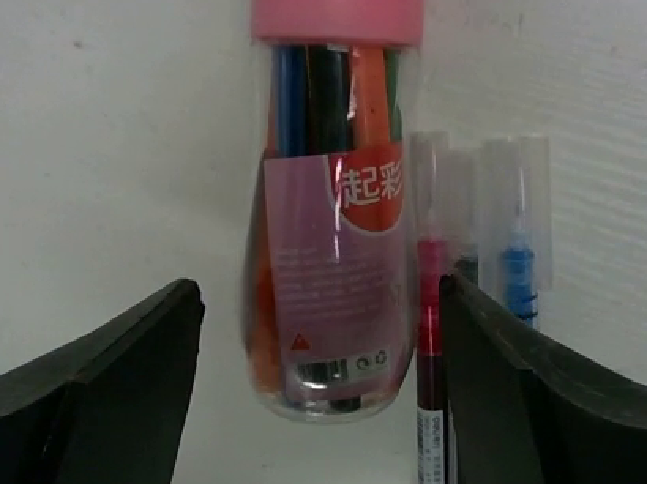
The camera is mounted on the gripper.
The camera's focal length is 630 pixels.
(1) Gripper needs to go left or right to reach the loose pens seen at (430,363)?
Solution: Right, no doubt.
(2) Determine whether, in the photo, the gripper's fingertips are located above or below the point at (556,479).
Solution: The gripper's fingertips appear above the point at (556,479) in the photo.
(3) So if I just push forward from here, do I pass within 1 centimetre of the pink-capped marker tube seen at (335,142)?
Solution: no
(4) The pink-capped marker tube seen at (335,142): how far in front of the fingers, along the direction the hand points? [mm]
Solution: 25 millimetres ahead.
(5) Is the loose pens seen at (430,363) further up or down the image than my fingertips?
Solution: In the image, the loose pens seen at (430,363) appears further down.
